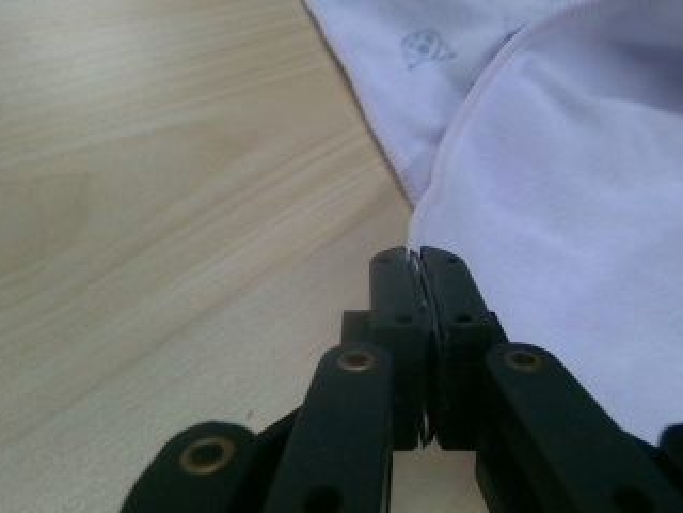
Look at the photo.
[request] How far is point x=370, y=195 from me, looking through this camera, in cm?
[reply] Looking through the camera, point x=370, y=195 is about 18.7 cm away.
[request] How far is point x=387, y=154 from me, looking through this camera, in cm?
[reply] Looking through the camera, point x=387, y=154 is about 19.7 cm away.
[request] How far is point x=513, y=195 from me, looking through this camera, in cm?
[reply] Looking through the camera, point x=513, y=195 is about 18.2 cm away.
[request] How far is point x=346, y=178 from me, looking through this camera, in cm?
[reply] Looking through the camera, point x=346, y=178 is about 18.9 cm away.
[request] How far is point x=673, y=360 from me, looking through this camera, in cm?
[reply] Looking through the camera, point x=673, y=360 is about 16.2 cm away.
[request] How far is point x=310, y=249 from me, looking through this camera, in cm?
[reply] Looking through the camera, point x=310, y=249 is about 16.8 cm away.
